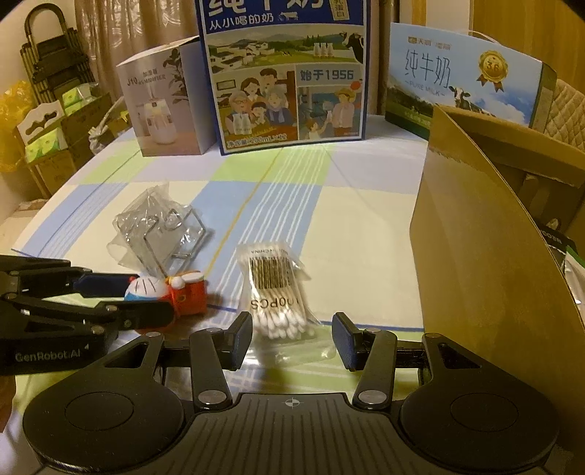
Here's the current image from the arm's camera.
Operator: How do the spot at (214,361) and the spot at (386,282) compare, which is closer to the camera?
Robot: spot at (214,361)
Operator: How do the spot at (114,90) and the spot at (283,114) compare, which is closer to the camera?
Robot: spot at (283,114)
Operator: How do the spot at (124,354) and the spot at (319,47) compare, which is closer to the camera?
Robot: spot at (124,354)
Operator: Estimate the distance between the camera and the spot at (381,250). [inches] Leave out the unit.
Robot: 9.5
